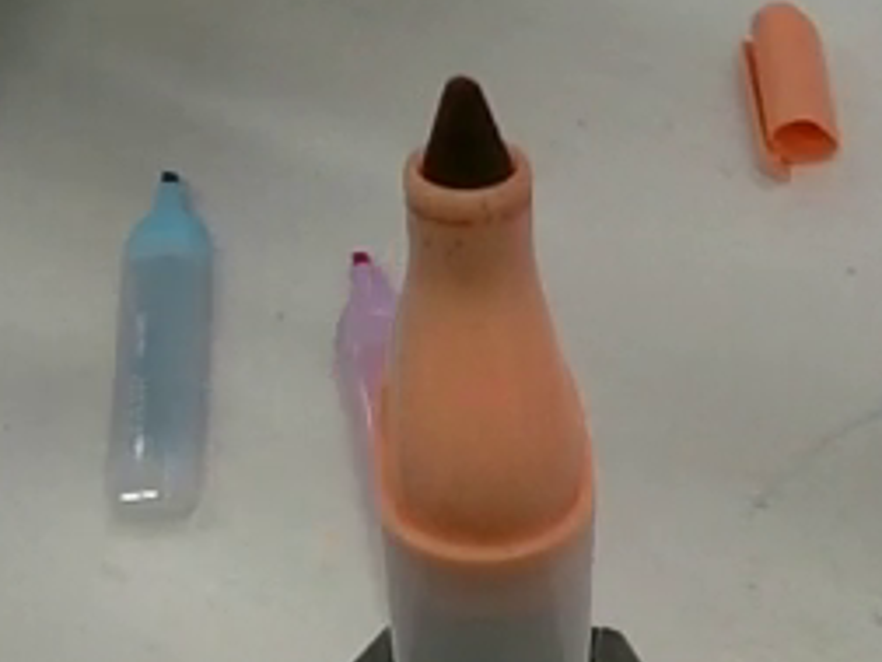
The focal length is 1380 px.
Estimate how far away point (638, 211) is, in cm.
37.4
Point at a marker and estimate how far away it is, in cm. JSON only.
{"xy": [481, 422], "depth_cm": 8.5}
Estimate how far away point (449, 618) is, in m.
0.10
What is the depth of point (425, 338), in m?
0.08
